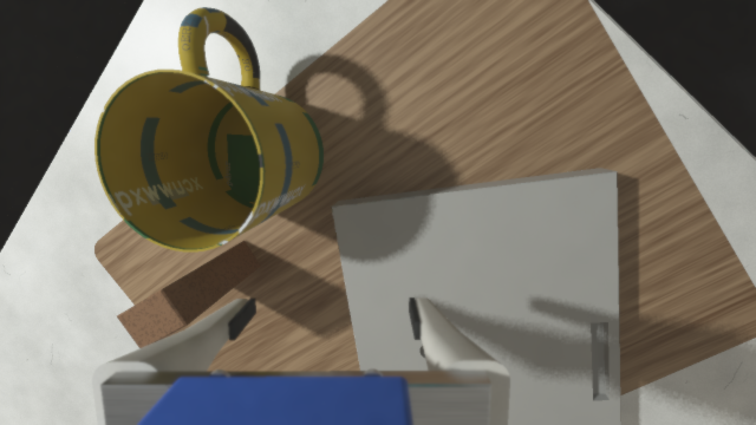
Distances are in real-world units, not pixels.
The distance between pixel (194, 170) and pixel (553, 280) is 20.9 cm.
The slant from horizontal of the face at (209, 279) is 90°.
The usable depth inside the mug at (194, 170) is 8.2 cm.
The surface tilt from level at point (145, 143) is 90°.
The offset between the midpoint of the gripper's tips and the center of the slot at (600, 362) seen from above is 14.9 cm.
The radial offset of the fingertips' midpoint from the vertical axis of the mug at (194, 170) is 8.3 cm.
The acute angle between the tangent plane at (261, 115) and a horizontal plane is 90°.
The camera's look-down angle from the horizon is 75°.
